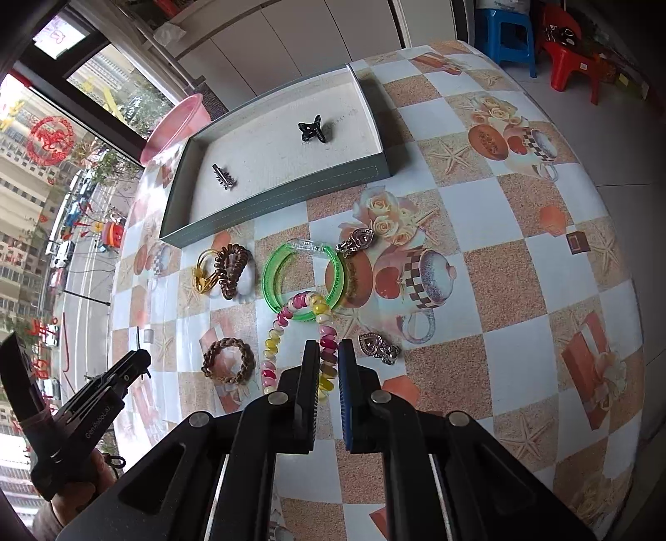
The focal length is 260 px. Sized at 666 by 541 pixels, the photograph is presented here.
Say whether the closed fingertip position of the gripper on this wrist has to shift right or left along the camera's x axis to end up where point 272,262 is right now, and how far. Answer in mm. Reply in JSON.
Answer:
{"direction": "left", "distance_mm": 51}

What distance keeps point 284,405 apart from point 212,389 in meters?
0.210

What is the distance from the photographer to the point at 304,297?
0.456ft

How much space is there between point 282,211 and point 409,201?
13.1cm

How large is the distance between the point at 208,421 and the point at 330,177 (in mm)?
215

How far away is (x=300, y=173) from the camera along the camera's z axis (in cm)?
26.3

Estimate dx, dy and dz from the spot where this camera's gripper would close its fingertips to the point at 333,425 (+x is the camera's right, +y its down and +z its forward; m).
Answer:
(0.004, 0.078, 0.057)

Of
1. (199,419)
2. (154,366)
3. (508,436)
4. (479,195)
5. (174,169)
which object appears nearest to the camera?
(199,419)

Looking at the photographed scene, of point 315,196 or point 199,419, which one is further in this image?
point 315,196

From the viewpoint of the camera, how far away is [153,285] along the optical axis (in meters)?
0.313

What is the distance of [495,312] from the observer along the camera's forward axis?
0.165 m

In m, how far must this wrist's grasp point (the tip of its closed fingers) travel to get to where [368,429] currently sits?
0.065

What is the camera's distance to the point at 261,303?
241 millimetres

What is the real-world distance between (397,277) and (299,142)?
205mm

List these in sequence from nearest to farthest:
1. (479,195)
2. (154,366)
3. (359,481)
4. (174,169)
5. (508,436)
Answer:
(508,436) < (359,481) < (479,195) < (154,366) < (174,169)

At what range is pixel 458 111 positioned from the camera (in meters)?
0.216

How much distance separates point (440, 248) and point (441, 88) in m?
0.229

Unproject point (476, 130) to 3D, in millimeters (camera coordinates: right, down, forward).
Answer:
(162, -165, 203)

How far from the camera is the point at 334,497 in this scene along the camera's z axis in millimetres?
165

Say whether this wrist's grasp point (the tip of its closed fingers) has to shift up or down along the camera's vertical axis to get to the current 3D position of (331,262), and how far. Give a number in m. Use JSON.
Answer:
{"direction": "up", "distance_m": 0.056}

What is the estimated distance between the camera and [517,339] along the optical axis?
15.3 centimetres

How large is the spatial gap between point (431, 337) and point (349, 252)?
0.319ft

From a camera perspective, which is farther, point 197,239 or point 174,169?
point 174,169

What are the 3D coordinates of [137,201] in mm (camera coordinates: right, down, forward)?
(-391, -171, 404)

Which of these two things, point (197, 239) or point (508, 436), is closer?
point (508, 436)

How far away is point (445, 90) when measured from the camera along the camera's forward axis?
0.749ft

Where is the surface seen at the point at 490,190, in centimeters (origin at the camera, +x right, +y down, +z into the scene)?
(14.9, -8.5, 18.7)
